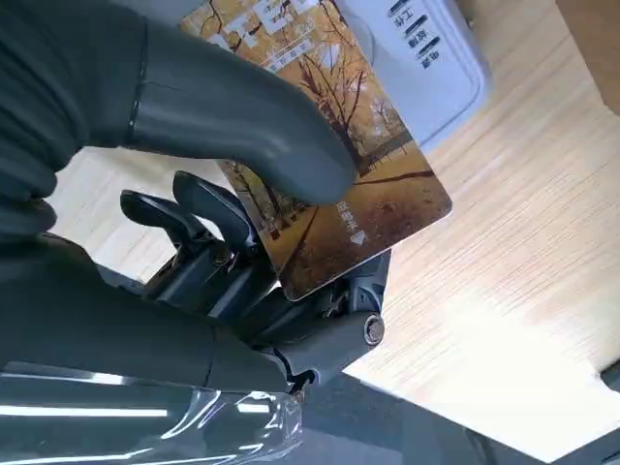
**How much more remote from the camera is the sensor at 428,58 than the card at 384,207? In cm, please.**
2.2

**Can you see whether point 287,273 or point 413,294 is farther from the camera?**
point 413,294

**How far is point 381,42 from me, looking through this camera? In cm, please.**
12.8

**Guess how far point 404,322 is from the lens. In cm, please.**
24.9

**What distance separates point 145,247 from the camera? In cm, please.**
20.0

